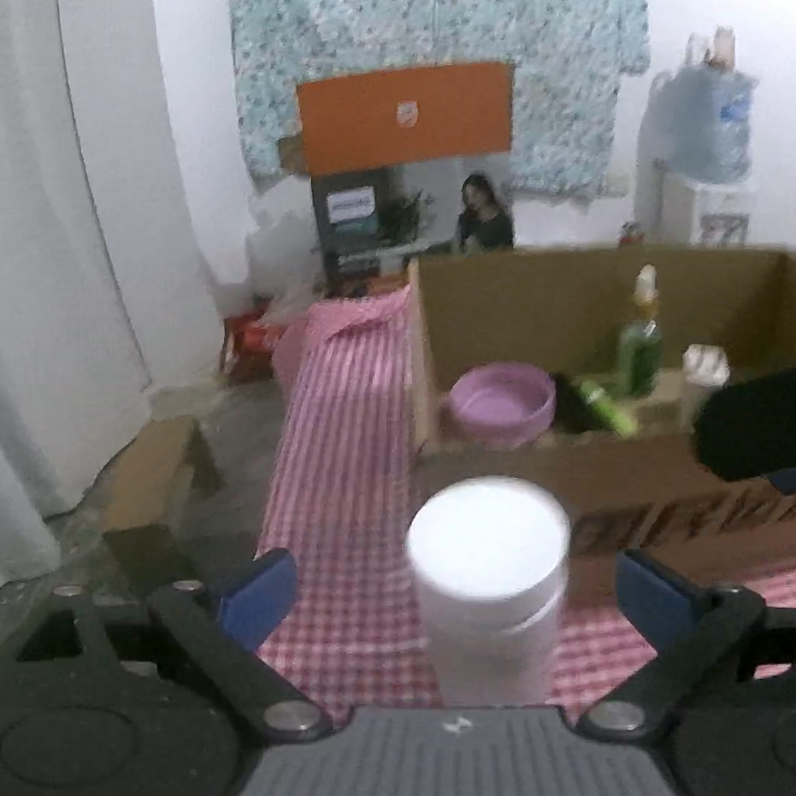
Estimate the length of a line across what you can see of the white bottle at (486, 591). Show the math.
True size: about 4.9 cm
Edge pixels: (416, 591), (565, 591)
Size in pixels = 565 - 416 = 149 px
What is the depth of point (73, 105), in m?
0.954
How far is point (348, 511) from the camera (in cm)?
34.0
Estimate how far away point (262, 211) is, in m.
1.621
